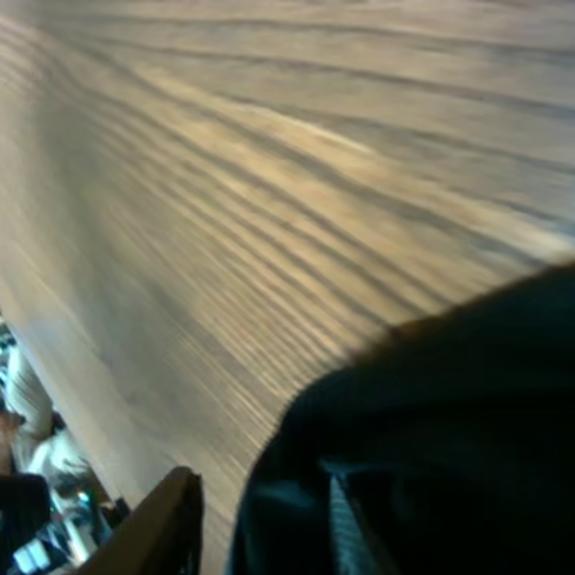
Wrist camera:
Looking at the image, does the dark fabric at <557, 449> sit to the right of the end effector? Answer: Yep
